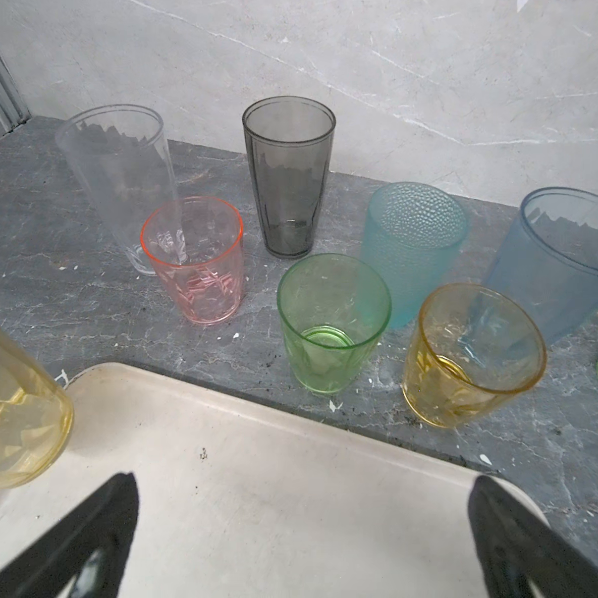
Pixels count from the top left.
(1) What's the approach distance from the fingertips to the tray at [285, 506]? Measure in cm. Digits only.
Solution: 9
(2) What left/right and up/down correction puts the tray at [285, 506] dead ahead of the jaws? Measure in cm. Digits only. Count right and down as positive.
Solution: -2, 15
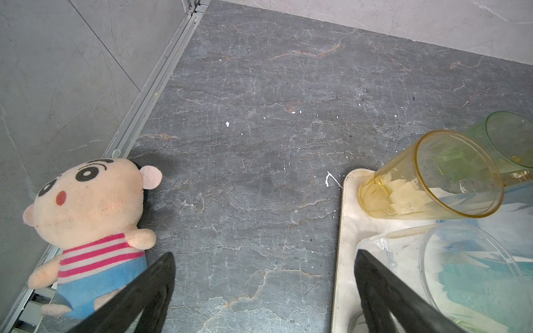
(3) What's the approach distance from the fingertips to the plush toy at [84, 213]? Measure in cm. Digits only.
Solution: 10
